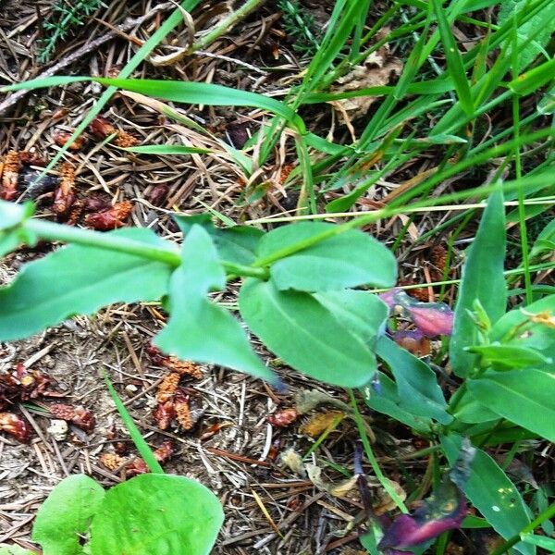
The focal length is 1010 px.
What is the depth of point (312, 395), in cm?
28.7
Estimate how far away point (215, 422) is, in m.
0.293
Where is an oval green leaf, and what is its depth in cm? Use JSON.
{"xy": [479, 284], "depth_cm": 23.8}
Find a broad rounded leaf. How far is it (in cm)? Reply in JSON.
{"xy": [203, 314], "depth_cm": 19.8}
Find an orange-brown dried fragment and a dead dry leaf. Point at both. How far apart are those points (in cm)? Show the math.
Orange-brown dried fragment: at (65, 191), depth ≈ 30.2 cm
Dead dry leaf: at (321, 423), depth ≈ 28.6 cm
Gap across the image ≈ 10.1 cm
Depth gap = 30.2 − 28.6 = 1.6 cm
Total distance = √(gap across the image² + depth gap²) = √(10.1² + 1.6²) = 10.2 cm
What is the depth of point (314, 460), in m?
0.288
